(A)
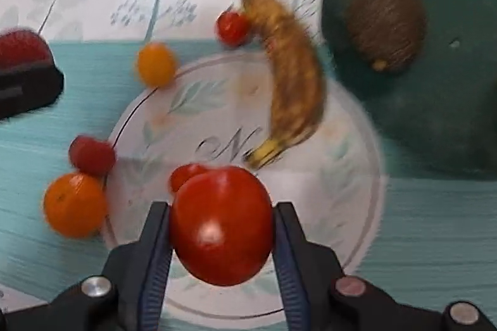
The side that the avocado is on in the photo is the right.
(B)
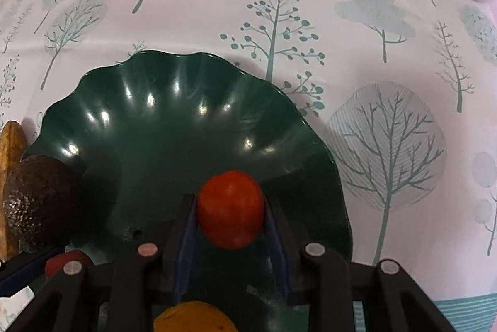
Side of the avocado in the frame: left.
